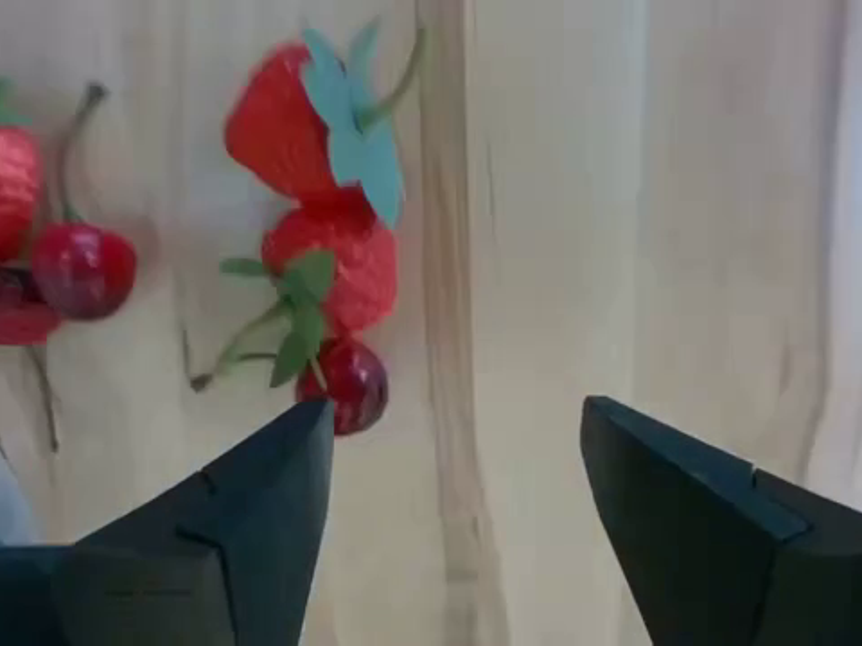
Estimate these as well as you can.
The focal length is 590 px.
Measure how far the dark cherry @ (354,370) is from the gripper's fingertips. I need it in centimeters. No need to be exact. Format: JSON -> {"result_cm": 4}
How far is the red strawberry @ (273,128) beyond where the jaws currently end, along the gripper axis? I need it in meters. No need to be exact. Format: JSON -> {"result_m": 0.04}
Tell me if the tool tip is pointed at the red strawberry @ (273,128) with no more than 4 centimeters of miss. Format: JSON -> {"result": false}
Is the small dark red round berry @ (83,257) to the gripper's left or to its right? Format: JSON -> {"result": "left"}
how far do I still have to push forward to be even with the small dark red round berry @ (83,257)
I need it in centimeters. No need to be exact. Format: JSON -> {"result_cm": 3}
